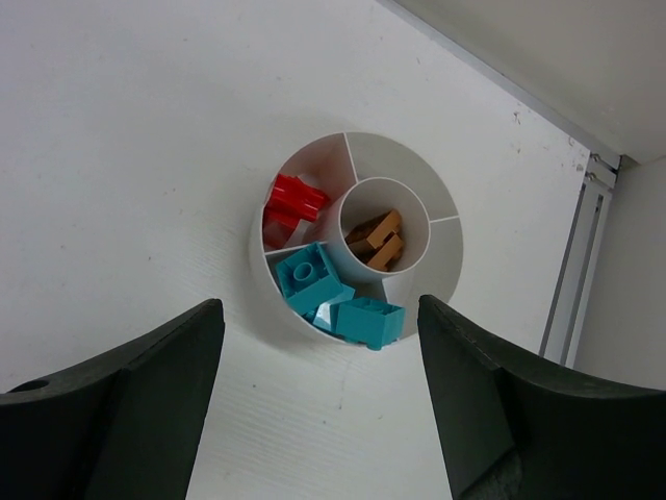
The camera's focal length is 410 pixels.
the round white dish @ (269, 281) camera range - 257 mm.
distance between the point at (97, 263) and the metal rail @ (572, 281) - 483 mm.
extra camera distance the metal rail @ (572, 281) compared to the point at (150, 250) - 153 mm.
the point at (222, 208) camera depth - 342 mm.
sensor-to-point at (617, 29) distance - 406 mm.
